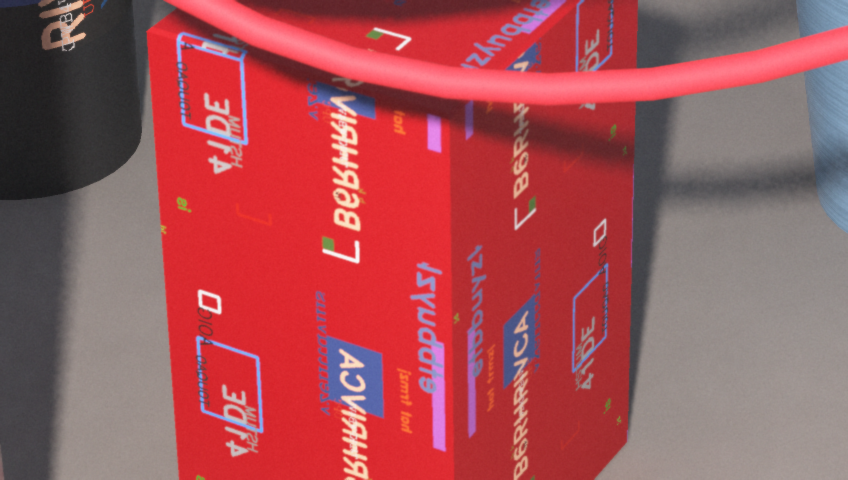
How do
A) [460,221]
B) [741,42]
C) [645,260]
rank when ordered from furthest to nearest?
[741,42]
[645,260]
[460,221]

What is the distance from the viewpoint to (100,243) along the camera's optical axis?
796mm

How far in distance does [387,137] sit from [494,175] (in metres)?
0.025

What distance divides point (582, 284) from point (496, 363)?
0.036 metres

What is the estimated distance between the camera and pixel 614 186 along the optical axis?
2.224ft

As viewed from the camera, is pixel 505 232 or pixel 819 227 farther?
pixel 819 227

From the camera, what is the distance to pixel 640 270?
782 millimetres

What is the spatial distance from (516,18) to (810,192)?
0.649 ft

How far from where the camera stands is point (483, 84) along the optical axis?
53.1cm

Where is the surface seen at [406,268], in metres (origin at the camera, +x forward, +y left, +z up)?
(0.626, 0.003, -0.005)

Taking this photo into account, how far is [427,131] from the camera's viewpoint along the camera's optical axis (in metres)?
0.605

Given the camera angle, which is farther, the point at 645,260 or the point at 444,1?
the point at 645,260

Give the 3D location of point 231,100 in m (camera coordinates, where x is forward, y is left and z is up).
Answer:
(0.628, 0.037, 0.027)

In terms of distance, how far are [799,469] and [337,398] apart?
0.392 feet

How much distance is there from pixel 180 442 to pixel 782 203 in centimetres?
19.2

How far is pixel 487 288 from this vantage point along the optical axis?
63.6cm

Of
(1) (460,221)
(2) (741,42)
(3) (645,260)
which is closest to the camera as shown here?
(1) (460,221)

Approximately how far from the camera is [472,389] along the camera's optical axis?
2.111 feet

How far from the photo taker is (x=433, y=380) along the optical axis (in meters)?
0.637

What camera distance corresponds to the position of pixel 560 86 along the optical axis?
52.8 cm

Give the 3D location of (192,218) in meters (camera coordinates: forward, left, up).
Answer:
(0.650, 0.046, 0.004)

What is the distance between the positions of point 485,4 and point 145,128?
22.2cm

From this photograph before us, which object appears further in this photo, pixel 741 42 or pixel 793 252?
pixel 741 42
